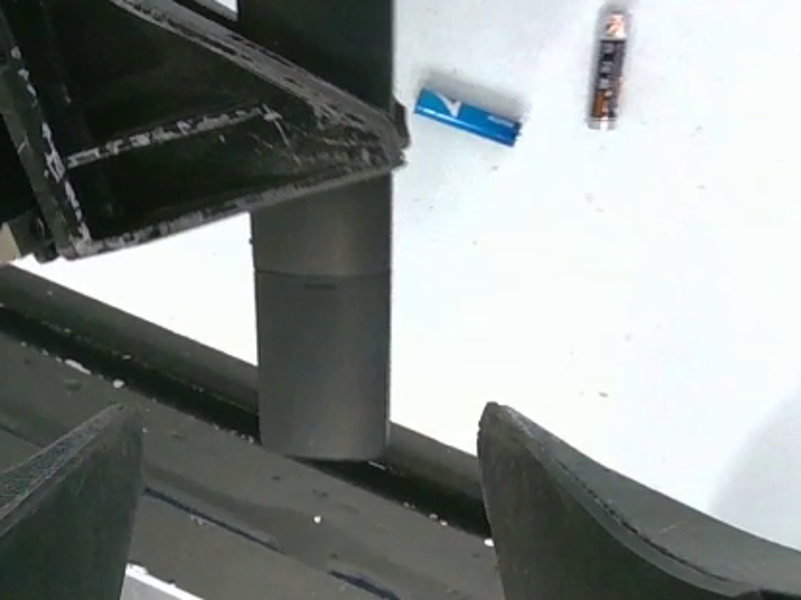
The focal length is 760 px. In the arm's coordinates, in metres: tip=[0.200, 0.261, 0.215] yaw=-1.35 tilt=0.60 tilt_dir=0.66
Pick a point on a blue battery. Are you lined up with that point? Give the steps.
Blue battery: at (446, 109)
Where the gripper would land if it went straight down: (380, 312)
Gap right in the picture ≈ 0.001 m
Gap up in the picture ≈ 0.047 m
Picture right, in the arm's axes = (cos(yaw), sin(yaw)) = (cos(-1.35), sin(-1.35)) = (0.219, -0.976)
Picture up, in the arm's axes = (-sin(yaw), cos(yaw)) = (0.976, 0.219)
Move = gap right × picture right + gap up × picture up = 0.001 × (0.219, -0.976) + 0.047 × (0.976, 0.219) = (0.046, 0.009) m
New position = tip + move = (0.200, 0.261) + (0.046, 0.009) = (0.246, 0.270) m
Length of the move = √(0.046² + 0.009²) = 0.047 m
Lined up (within 0.02 m)? 0.047 ≥ 0.02, so no
